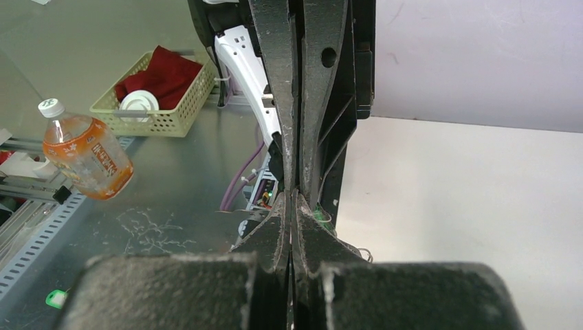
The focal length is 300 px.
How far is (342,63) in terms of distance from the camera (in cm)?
16.3

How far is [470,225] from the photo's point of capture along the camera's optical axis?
496 mm

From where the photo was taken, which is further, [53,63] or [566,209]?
[53,63]

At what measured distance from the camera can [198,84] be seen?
2.412ft

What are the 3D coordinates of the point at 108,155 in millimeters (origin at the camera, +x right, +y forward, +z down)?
(-342, 544, -19)

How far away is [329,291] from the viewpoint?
1.28 inches

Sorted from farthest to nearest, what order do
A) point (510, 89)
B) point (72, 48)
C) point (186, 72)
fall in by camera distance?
point (72, 48) > point (186, 72) > point (510, 89)

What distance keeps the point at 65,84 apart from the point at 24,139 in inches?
17.28

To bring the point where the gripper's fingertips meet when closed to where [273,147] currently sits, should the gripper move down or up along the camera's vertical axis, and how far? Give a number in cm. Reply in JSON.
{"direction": "up", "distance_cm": 4.4}

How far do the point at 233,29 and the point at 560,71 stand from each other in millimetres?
656

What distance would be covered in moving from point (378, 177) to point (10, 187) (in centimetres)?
75.3

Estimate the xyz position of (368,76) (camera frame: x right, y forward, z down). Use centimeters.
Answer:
(4.5, 17.9, -5.4)

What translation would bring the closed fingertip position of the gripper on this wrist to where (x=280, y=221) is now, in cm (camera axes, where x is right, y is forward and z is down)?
(-0.3, -4.6, 0.3)

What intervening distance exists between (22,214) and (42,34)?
0.825 meters

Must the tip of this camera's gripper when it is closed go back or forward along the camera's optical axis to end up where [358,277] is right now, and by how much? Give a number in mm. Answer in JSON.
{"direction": "back", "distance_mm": 118}

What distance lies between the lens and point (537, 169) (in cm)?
56.5

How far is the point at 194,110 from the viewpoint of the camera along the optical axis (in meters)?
0.725

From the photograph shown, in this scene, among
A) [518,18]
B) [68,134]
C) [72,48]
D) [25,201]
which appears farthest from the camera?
[72,48]

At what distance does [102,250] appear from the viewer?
0.507 m

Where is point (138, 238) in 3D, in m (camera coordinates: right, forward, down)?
(-0.274, 0.519, 0.129)

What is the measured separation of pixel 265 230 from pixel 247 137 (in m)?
0.604

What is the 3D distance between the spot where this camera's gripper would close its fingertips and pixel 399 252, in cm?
38.6

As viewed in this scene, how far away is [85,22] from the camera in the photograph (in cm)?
95.7

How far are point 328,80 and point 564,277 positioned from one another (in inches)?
20.18

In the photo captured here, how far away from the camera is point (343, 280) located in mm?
31

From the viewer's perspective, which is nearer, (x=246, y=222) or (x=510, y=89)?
(x=246, y=222)

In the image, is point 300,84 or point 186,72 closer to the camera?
point 300,84
